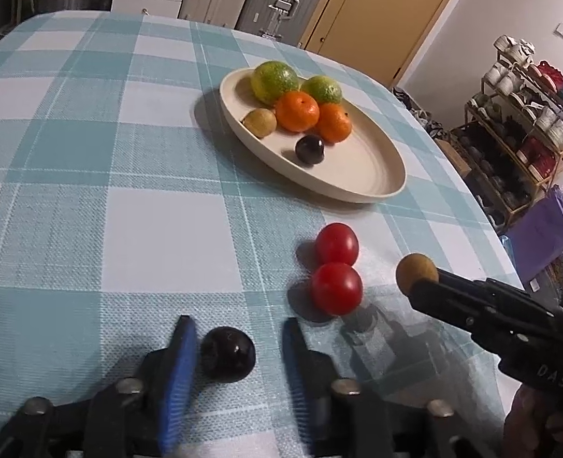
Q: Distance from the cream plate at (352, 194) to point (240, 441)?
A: 19.2 centimeters.
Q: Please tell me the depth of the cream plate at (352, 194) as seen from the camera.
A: 24.9 centimeters.
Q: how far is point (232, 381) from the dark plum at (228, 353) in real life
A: 1.6 centimeters.
